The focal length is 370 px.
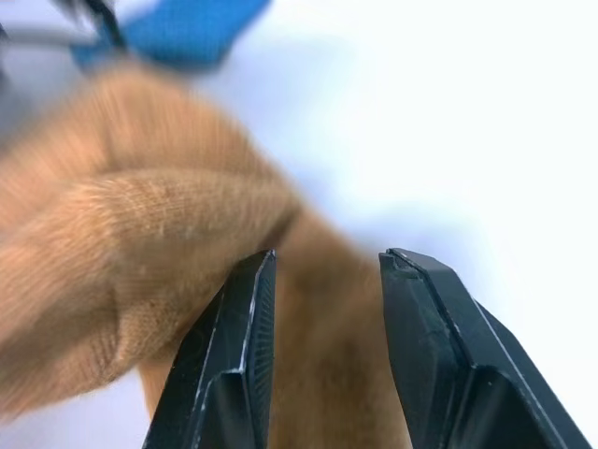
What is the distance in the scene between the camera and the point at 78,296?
6.1cm

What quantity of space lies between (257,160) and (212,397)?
0.061 m

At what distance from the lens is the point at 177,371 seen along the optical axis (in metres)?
0.061

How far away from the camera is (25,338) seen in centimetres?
5.9

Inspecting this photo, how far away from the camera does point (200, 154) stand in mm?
90

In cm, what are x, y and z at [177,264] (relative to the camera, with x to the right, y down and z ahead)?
(-2.3, 0.8, 7.3)

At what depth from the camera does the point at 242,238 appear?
8.7cm

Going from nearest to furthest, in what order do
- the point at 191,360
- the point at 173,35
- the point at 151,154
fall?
the point at 191,360 < the point at 151,154 < the point at 173,35

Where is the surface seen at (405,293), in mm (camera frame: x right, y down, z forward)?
(23, 14, 76)

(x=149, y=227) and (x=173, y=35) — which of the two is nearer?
(x=149, y=227)

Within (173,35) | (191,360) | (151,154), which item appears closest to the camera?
(191,360)

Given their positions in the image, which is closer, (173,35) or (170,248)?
(170,248)

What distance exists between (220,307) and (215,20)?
259 mm

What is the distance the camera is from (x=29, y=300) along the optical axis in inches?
2.22

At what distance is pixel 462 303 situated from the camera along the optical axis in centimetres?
6.7

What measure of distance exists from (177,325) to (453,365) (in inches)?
2.06

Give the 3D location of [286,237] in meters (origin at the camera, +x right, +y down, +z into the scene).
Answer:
(-0.002, 0.004, 0.107)

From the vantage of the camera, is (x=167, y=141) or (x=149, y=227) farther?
(x=167, y=141)

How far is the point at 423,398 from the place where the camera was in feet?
0.219

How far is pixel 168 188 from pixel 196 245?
0.013 meters

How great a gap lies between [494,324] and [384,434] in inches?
1.54

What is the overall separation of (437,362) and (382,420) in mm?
33

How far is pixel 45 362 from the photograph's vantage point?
6.3 cm
